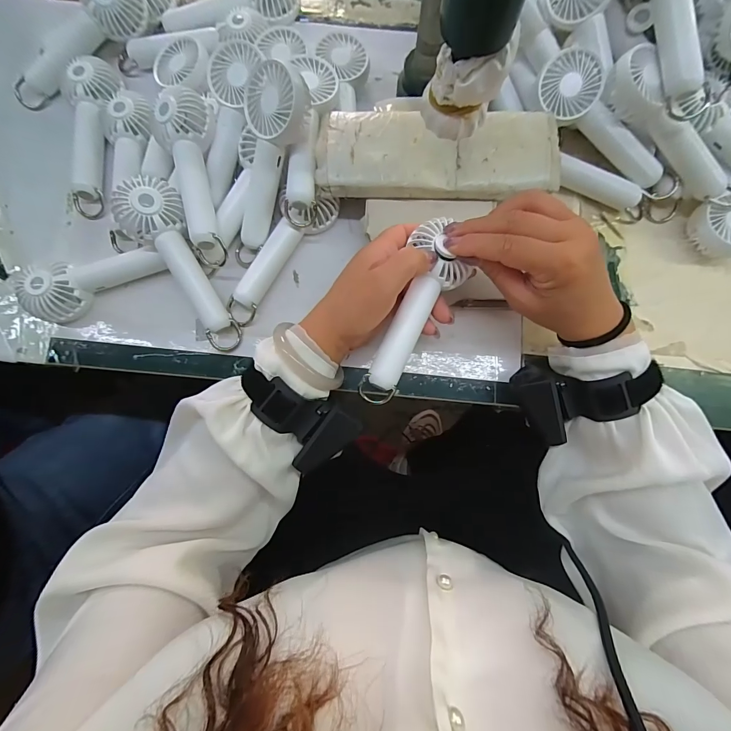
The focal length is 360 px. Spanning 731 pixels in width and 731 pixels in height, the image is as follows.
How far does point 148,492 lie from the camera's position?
291mm

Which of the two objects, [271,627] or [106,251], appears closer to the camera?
[271,627]

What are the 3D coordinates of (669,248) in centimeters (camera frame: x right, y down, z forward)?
(30.1, -11.7, 35.3)

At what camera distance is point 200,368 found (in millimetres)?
351

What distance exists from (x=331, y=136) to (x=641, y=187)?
297 mm

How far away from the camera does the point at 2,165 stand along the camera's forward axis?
0.38 metres

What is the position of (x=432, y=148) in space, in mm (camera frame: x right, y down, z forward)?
(60, -195, 317)

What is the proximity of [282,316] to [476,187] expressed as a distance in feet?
0.71

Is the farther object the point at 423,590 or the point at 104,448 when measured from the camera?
the point at 104,448

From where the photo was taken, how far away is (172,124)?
0.31 m

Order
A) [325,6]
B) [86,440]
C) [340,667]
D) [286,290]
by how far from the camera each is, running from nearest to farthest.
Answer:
1. [340,667]
2. [286,290]
3. [325,6]
4. [86,440]

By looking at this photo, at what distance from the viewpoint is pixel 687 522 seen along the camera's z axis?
0.944ft

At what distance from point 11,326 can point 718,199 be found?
68.6cm

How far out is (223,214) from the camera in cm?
33.6

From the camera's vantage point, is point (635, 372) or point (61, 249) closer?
point (635, 372)

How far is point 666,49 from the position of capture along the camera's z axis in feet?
0.95

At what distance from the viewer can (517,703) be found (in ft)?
0.63

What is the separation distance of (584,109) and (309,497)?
503 mm

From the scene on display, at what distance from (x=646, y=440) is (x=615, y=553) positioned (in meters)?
0.11

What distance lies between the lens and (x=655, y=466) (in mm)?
256

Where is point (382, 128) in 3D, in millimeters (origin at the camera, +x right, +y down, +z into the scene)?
(15, -213, 316)

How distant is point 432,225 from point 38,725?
0.37m

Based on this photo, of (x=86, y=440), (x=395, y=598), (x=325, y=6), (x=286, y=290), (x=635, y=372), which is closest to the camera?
(x=395, y=598)
